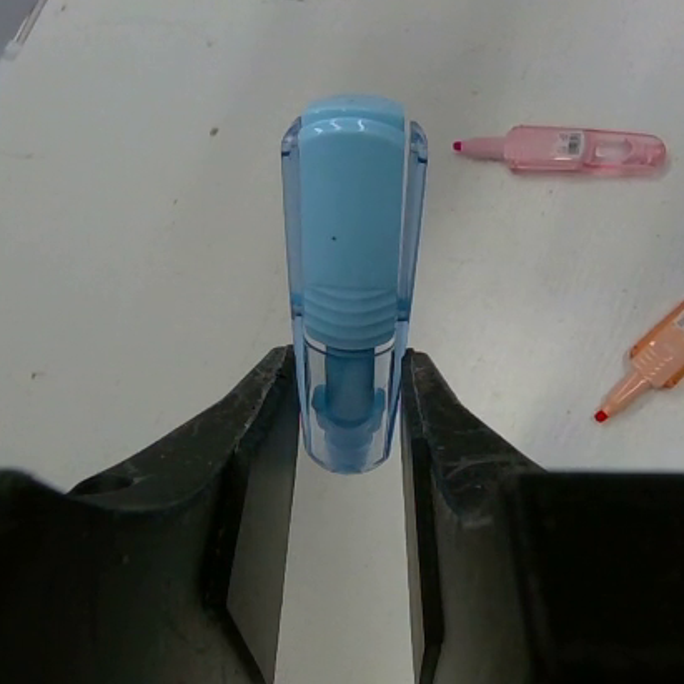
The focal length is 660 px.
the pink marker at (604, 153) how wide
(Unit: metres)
0.024

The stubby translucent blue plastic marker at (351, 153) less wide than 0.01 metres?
no

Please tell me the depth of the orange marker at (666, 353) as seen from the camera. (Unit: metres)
0.319

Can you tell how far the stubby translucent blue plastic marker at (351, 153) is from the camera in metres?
0.116

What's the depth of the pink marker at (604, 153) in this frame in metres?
0.358

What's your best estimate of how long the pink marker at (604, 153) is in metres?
0.117

